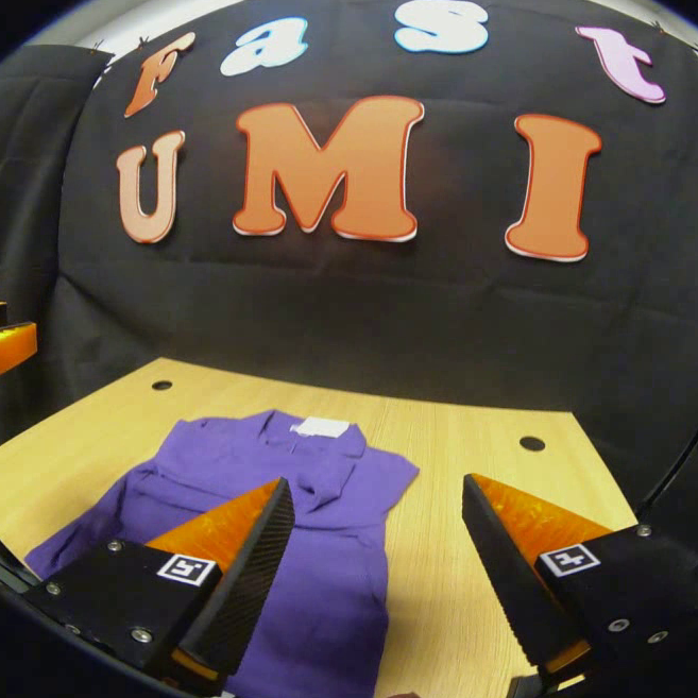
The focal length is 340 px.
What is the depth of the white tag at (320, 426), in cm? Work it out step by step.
Real span ≈ 10.1 cm
Edges: (293, 424), (346, 428)
Span in the image = √((346 - 293)² + (428 - 424)²) = 53 px
Distance = focal length × real span / span in the image = 340 × 10.1 / 53 = 64.8 cm
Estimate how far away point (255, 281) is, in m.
0.682
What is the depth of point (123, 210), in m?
0.647
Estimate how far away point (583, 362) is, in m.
0.615
